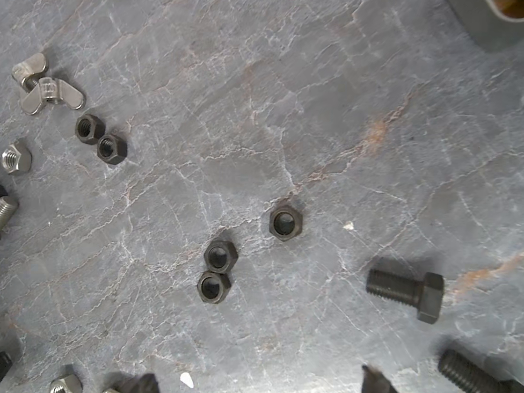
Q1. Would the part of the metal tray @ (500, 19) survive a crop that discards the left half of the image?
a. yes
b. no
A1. a.

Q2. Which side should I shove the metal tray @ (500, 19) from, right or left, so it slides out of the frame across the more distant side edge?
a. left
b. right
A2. b.

